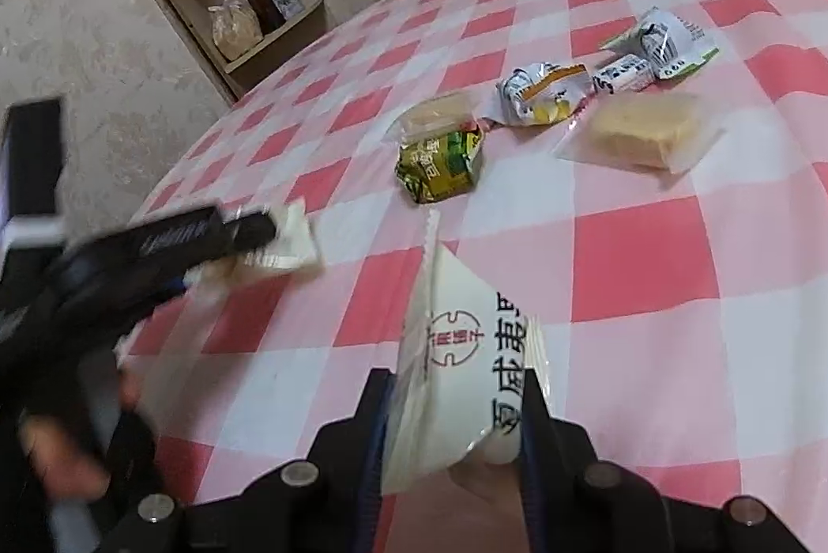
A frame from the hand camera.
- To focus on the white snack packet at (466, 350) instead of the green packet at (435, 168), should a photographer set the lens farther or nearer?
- Nearer
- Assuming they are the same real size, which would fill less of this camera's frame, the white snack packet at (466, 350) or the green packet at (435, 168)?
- The green packet
